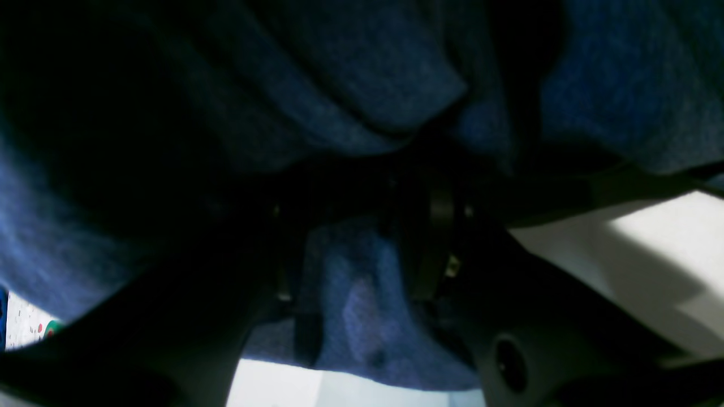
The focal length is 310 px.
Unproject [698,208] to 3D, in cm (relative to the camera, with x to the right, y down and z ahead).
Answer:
(10.3, 0.0, 9.4)

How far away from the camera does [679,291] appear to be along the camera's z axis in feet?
0.30

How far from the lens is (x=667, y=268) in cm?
9.4

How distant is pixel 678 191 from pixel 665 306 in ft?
0.12

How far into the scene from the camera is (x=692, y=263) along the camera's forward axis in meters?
0.09

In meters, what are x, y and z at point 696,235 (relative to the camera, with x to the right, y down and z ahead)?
(0.101, 0.009, 0.093)

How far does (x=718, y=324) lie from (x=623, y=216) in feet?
0.12

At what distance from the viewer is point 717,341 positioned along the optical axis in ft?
0.27

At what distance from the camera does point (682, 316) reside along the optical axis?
89 millimetres

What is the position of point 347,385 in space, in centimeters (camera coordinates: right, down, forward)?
(-1.0, 8.0, 13.8)

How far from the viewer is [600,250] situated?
10.4cm

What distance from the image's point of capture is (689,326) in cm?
8.8

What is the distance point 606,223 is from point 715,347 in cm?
4.3

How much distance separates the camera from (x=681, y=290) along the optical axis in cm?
9.1

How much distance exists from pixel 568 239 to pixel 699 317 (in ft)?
0.13

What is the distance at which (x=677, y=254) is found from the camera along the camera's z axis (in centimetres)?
9.4

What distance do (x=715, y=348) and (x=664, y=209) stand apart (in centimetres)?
4.2

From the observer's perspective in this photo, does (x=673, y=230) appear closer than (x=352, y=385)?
Yes
